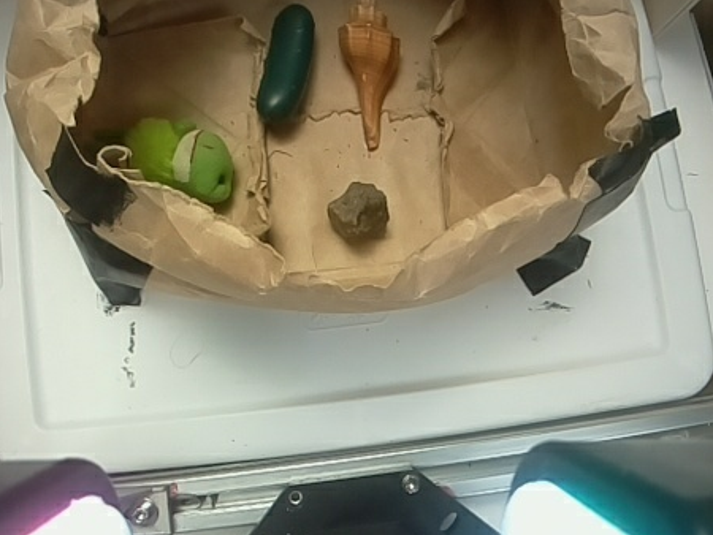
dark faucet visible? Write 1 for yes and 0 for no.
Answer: 0
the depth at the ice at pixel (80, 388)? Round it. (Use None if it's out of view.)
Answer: None
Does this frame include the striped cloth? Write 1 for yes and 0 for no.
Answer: 0
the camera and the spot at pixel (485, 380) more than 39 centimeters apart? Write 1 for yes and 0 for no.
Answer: 0
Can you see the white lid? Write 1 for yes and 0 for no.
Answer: 1
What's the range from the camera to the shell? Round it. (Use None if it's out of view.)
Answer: Along the camera's viewing axis, the shell is 30 centimeters out.
